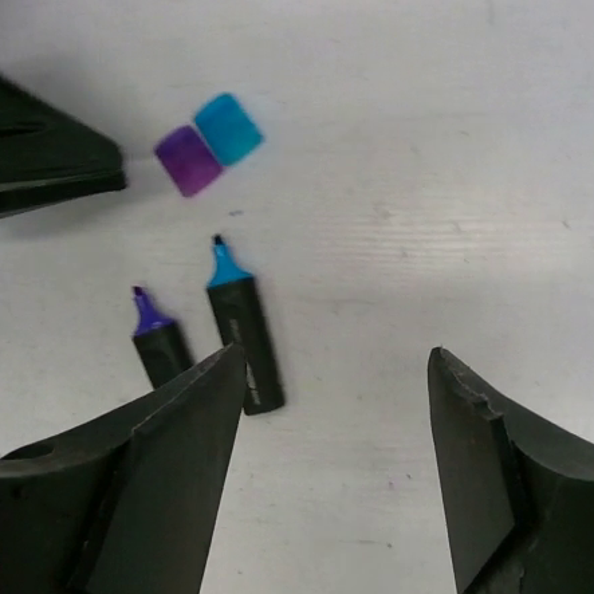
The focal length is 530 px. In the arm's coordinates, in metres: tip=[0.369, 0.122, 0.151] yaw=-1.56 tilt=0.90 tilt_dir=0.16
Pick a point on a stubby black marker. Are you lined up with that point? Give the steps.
Stubby black marker: pixel (232, 294)
Where the gripper would land if it went straight down: (392, 333)
Gap right in the image ≈ -0.083 m
Gap up in the image ≈ 0.021 m
Image right, in the arm's axes = (cos(yaw), sin(yaw)) = (cos(-1.56), sin(-1.56)) = (0.011, -1.000)
Image up, in the arm's axes = (-sin(yaw), cos(yaw)) = (1.000, 0.011)
Move = gap right × image right + gap up × image up = -0.083 × (0.011, -1.000) + 0.021 × (1.000, 0.011) = (0.020, 0.083) m
Target = tip + move = (0.369, 0.122) + (0.020, 0.083) = (0.389, 0.205) m
Length of the move = √(0.020² + 0.083²) = 0.085 m
Lined up (within 0.02 m)? 0.085 ≥ 0.02, so no
